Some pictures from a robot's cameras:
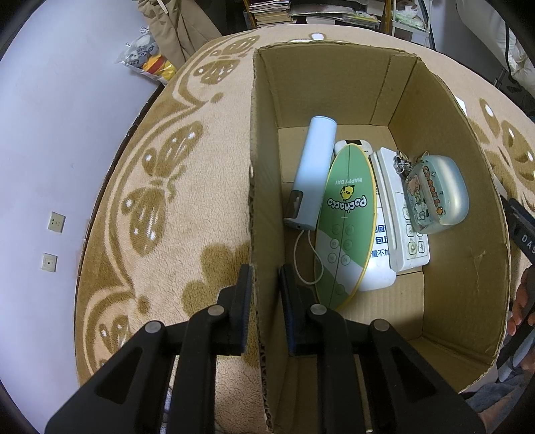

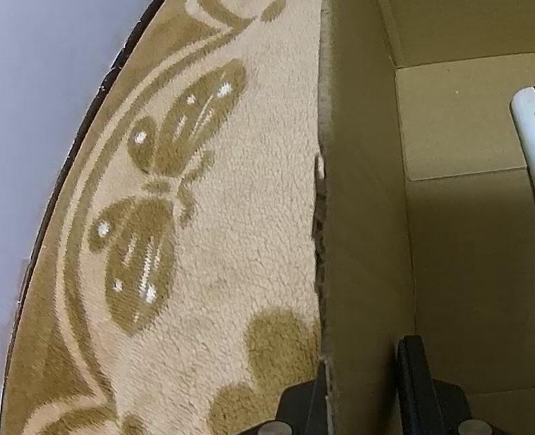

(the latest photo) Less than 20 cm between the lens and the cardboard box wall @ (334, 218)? Yes.
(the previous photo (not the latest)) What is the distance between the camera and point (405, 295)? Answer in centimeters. 14.9 cm.
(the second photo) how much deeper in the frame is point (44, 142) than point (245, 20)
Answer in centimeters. 68.2 cm.
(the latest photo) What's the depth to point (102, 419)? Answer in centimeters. 25.5 cm.
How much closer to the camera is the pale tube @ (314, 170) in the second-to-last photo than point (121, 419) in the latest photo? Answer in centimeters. 7.8 cm.
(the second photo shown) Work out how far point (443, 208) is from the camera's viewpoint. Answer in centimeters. 17.8 cm.
